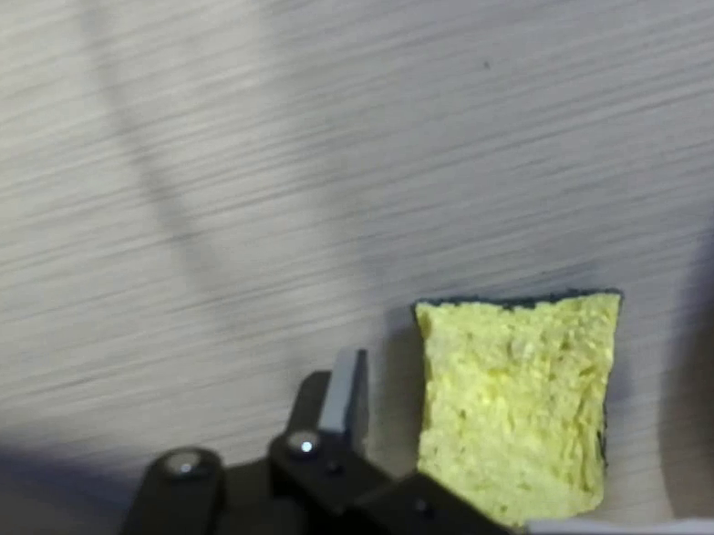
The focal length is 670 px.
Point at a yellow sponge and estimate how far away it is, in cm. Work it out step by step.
Pixel: (518, 360)
Edges: (425, 412), (603, 408)
Size in pixels = √((603 - 425)² + (412 - 408)²) = 178 px
Physical size ≈ 4.6 cm
Depth = focal length × physical size / size in pixels = 670 × 4.6 / 178 = 17.3 cm
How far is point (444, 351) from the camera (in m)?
0.166
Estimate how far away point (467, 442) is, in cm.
18.0
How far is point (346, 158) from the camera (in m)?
0.165
